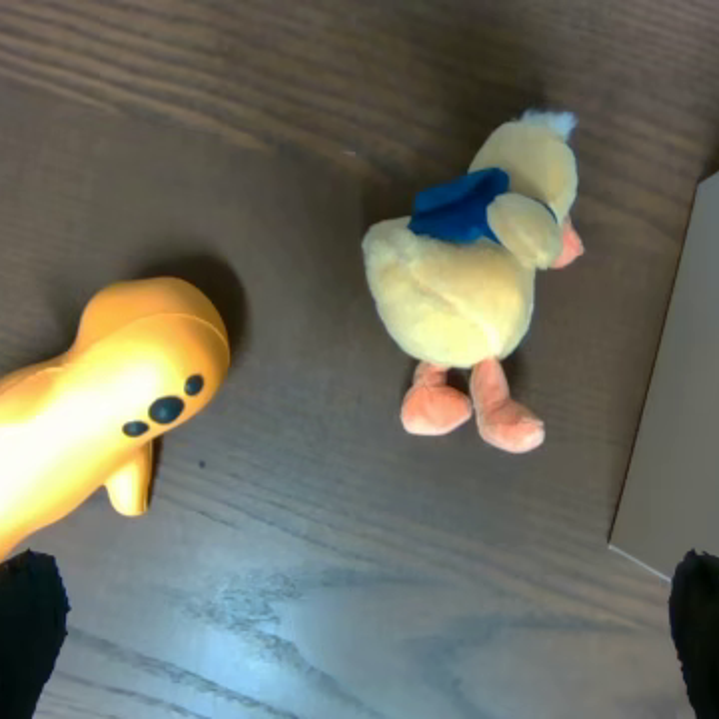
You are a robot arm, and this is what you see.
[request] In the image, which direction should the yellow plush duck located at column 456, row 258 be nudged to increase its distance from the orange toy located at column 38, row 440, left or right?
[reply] Right
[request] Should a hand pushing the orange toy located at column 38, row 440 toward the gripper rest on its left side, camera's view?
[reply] Yes
